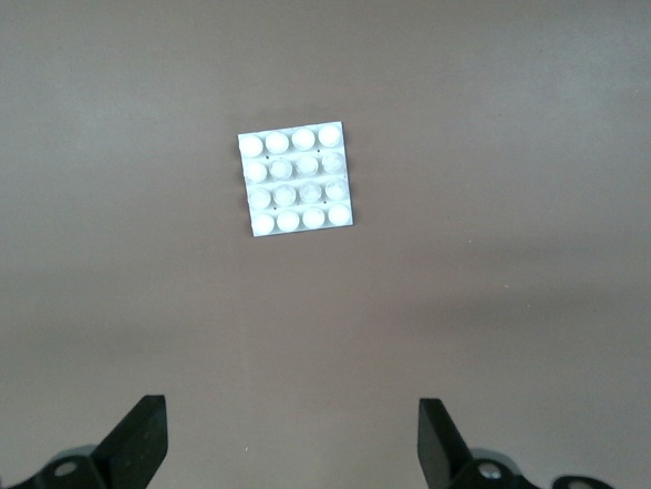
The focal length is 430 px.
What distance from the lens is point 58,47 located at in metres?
0.51

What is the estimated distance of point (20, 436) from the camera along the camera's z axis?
1.952ft

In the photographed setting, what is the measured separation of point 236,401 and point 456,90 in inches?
19.46

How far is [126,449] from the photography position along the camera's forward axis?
119 millimetres

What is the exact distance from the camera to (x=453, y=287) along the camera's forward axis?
0.56m

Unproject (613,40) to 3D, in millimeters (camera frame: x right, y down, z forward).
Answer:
(341, -241, 506)

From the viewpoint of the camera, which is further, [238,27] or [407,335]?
[407,335]

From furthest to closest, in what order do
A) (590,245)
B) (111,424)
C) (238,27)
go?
(111,424), (590,245), (238,27)

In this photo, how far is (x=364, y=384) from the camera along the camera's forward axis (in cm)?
57.8

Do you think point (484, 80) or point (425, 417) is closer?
point (425, 417)

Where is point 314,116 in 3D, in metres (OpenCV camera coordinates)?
(-0.013, -0.155, 0.524)

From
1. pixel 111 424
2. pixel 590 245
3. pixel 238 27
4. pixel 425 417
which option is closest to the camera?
pixel 425 417

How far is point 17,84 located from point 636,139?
0.76 m

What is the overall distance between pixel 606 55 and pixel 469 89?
0.539 ft

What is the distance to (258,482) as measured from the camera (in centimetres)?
60.4

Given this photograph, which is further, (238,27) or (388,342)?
(388,342)

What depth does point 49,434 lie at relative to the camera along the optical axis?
594mm

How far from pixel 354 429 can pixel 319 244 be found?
0.26 metres

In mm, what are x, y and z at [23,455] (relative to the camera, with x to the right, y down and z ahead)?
(-430, 300, 599)

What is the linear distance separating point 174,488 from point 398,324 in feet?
1.31

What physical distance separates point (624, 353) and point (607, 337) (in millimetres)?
34

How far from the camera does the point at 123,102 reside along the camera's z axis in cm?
52.1

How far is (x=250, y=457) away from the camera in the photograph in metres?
0.60
